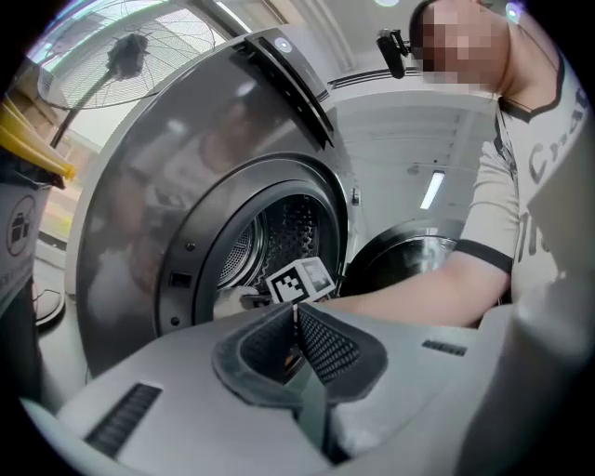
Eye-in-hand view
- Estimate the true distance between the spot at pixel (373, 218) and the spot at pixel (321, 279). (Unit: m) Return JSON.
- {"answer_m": 5.43}
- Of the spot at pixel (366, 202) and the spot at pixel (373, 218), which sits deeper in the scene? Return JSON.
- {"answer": "spot at pixel (373, 218)"}
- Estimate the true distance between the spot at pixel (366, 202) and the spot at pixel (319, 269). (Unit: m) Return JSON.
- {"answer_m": 4.38}
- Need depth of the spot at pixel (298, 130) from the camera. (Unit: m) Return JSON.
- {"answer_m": 0.18}
